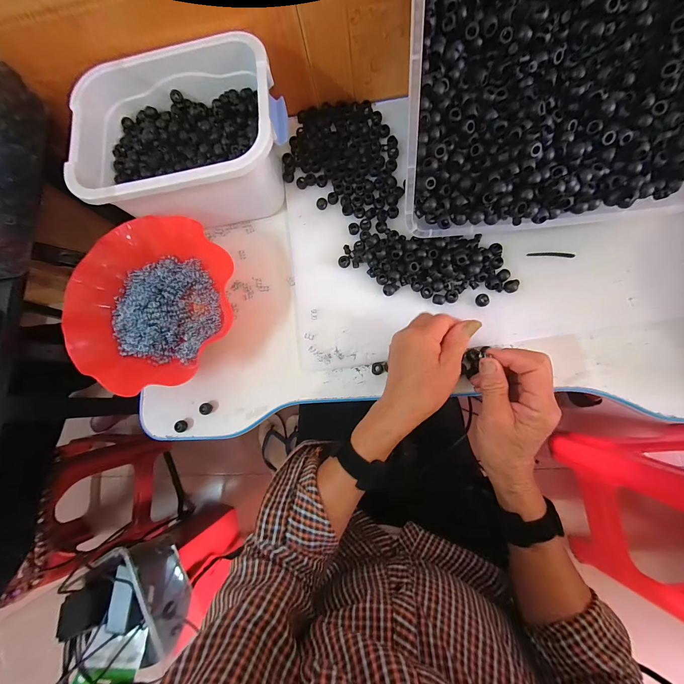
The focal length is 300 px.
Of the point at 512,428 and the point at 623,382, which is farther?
the point at 623,382

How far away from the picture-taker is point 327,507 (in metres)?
0.288

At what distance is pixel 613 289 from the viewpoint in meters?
0.353

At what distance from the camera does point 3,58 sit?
39.5 cm

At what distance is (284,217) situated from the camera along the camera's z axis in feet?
1.412

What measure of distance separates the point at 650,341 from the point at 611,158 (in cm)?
21.0

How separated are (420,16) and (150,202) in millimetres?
383

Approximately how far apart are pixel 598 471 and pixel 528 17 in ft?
2.906

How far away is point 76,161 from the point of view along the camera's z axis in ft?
1.171

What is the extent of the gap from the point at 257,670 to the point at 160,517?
1017 millimetres

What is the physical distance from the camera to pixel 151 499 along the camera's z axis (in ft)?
3.166

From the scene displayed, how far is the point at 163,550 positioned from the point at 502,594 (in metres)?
0.716

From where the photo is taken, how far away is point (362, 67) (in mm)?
407

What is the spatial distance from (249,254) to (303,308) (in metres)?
0.123

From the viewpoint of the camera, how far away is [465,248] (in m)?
0.371

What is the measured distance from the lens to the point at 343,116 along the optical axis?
43.4 cm

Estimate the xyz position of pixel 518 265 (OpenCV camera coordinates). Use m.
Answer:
(0.218, -0.094, 0.366)

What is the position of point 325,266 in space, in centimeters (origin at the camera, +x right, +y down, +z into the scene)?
(-2.3, -10.2, 40.2)

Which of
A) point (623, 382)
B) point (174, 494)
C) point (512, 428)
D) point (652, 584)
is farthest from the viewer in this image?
point (174, 494)

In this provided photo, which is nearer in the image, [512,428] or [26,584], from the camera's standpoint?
[512,428]

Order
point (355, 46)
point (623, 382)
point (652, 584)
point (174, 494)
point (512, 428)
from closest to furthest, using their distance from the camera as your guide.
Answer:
1. point (512, 428)
2. point (623, 382)
3. point (355, 46)
4. point (652, 584)
5. point (174, 494)

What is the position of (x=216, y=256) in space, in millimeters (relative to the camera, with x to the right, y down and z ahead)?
(-163, -111, 386)
